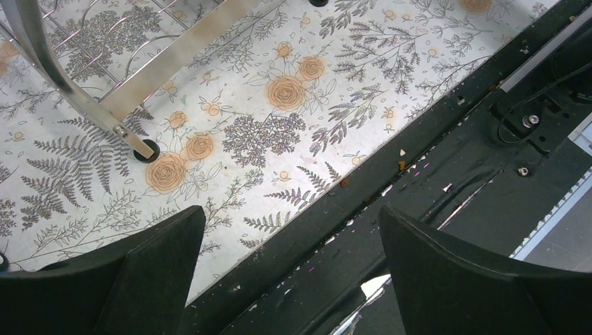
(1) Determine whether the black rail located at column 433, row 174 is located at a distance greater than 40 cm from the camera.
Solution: no
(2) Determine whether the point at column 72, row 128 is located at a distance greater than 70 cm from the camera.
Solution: no
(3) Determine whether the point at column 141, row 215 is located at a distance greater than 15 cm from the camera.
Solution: yes
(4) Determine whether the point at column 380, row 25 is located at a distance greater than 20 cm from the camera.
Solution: yes
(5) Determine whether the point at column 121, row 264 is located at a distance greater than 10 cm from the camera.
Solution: no
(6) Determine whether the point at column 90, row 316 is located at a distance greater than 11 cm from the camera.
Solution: no
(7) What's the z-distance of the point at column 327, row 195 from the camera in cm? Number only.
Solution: 29.1
